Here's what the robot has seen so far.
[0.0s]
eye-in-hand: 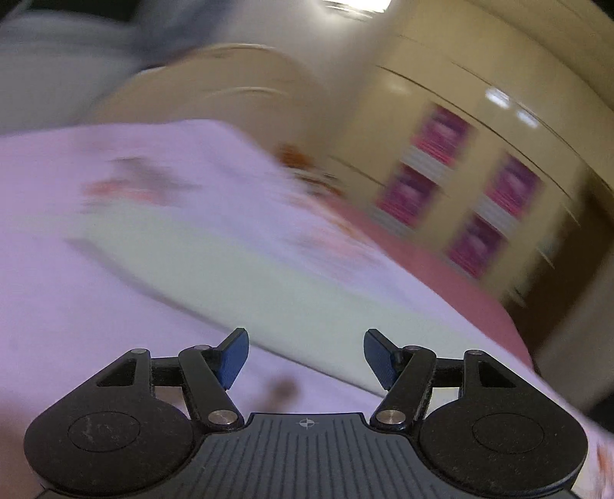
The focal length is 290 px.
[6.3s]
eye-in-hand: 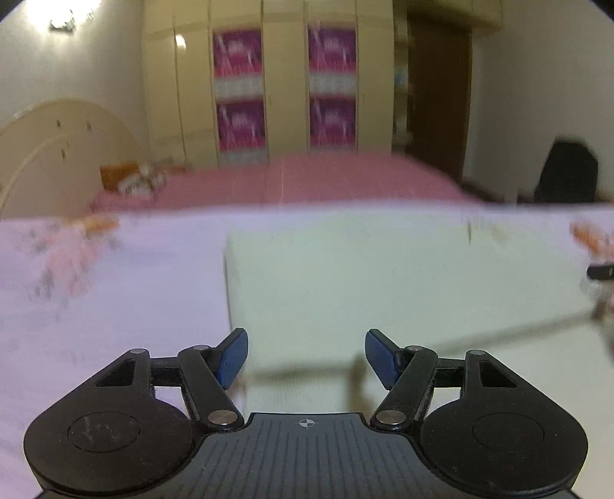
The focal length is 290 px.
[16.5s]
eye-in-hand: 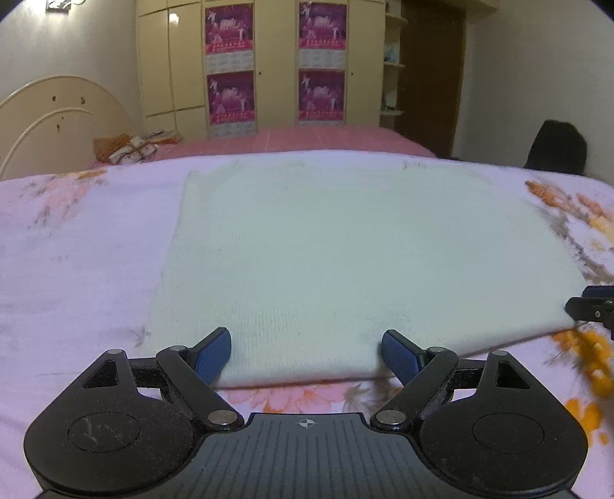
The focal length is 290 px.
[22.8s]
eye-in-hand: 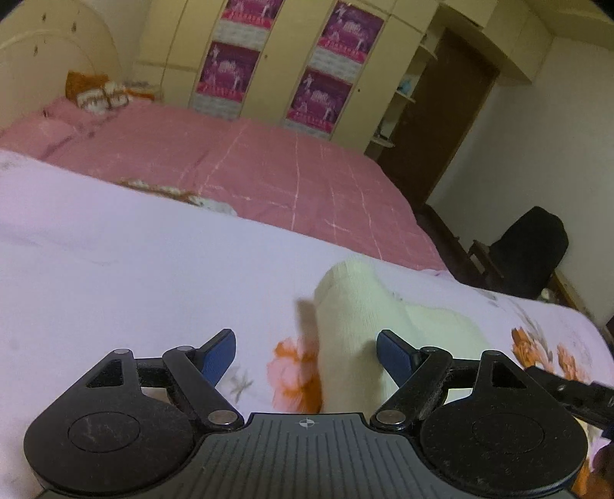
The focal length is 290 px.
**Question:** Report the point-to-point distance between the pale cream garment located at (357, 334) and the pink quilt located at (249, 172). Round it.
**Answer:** Roughly 3 ft

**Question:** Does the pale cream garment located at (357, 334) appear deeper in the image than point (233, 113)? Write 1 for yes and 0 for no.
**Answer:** 0

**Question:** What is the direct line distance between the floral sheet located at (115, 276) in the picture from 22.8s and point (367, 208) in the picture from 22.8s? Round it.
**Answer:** Roughly 4 ft

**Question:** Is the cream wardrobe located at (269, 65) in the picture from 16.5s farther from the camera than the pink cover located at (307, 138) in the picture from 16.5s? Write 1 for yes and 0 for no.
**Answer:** 1

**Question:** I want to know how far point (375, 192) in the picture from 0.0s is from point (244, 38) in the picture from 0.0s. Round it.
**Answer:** Roughly 6 ft

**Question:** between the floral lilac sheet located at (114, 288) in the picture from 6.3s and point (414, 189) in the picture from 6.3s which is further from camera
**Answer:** Point (414, 189) in the picture from 6.3s

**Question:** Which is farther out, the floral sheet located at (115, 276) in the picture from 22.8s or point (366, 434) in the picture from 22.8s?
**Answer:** The floral sheet located at (115, 276) in the picture from 22.8s

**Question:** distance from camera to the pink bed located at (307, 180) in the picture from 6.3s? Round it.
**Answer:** Roughly 4 ft

